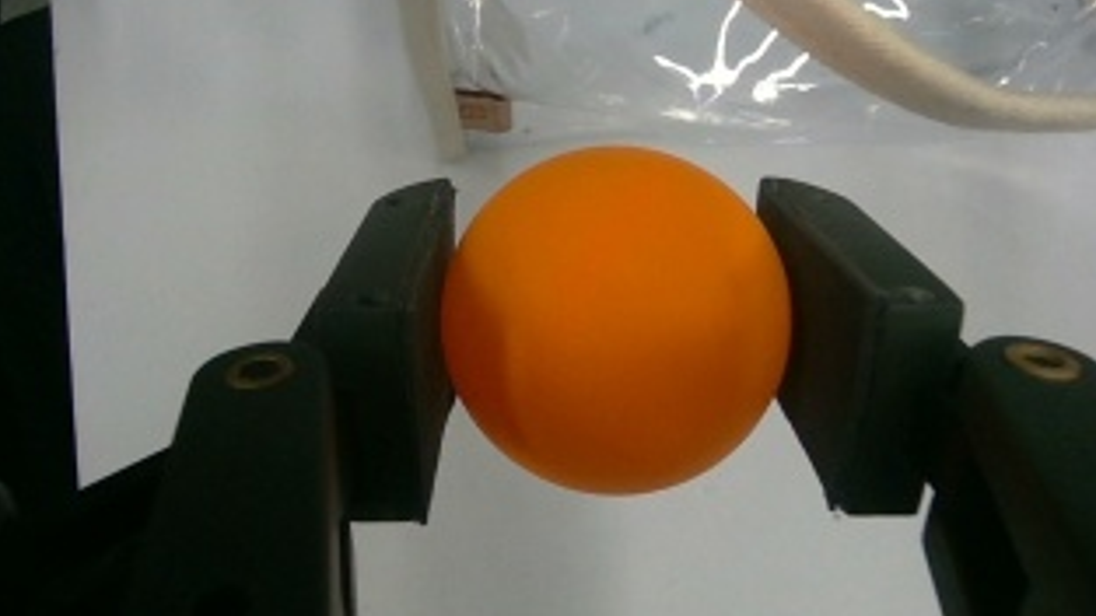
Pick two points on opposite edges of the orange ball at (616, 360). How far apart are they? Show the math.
True size ≈ 4.2 cm
Edges: (616, 148), (616, 491)
Size in pixels = 491 − 148 = 343 px
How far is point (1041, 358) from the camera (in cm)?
7.3
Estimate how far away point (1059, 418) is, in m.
0.06
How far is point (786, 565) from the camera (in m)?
0.27
